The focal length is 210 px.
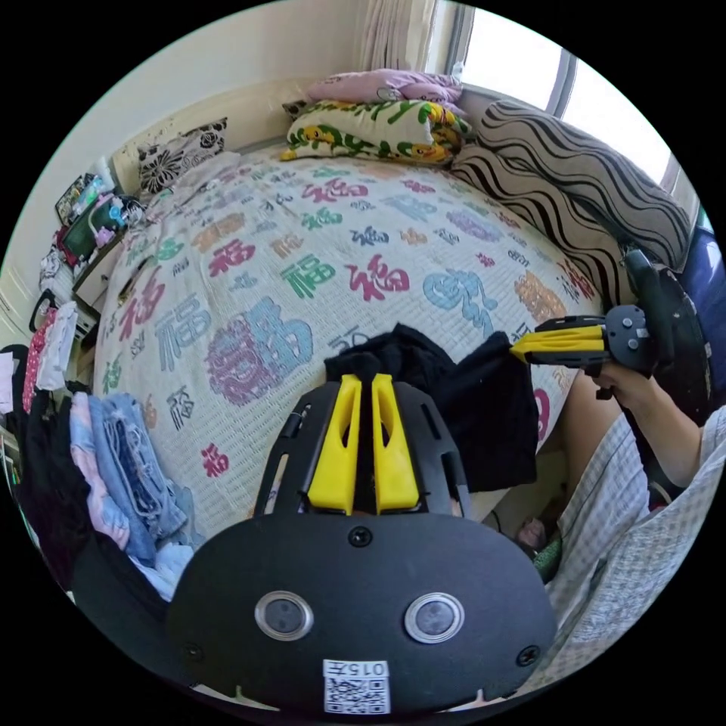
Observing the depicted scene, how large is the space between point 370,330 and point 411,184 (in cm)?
76.6

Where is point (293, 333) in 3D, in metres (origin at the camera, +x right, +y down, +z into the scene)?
(-0.128, -0.066, 0.360)

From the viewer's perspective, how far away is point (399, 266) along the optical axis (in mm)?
434

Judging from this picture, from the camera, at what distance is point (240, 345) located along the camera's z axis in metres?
0.348

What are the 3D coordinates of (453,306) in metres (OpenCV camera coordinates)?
(0.178, -0.132, 0.403)

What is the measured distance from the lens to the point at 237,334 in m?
0.356

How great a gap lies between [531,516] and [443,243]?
1250 mm

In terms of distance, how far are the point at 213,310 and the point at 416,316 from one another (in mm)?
426

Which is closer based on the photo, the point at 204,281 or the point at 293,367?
the point at 293,367

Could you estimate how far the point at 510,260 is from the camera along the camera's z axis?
497 mm

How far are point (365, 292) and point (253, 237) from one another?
38.7cm

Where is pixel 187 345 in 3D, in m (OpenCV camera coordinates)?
(-0.374, -0.054, 0.347)

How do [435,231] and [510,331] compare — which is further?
[435,231]

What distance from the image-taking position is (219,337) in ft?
1.163

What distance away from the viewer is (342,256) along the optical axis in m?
0.435

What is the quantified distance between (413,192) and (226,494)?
3.308 ft

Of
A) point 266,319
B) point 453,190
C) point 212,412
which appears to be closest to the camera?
point 212,412

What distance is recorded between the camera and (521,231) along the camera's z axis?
0.607 m

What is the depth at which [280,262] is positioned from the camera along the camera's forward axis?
42.8 centimetres

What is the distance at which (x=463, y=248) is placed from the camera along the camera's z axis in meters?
0.485

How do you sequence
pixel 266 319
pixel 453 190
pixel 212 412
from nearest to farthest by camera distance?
pixel 212 412 < pixel 266 319 < pixel 453 190

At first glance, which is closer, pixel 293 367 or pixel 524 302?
pixel 293 367

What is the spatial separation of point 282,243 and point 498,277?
0.558 meters
